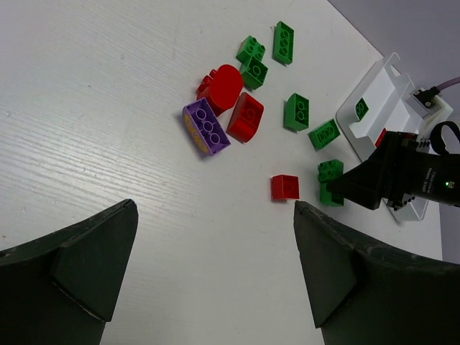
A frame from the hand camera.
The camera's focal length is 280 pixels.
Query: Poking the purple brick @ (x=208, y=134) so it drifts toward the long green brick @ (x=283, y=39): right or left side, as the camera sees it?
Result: Left.
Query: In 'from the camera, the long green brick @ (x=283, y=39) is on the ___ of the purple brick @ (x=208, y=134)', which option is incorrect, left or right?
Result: Left.
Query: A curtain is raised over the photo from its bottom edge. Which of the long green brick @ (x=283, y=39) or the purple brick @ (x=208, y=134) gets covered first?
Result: The purple brick.
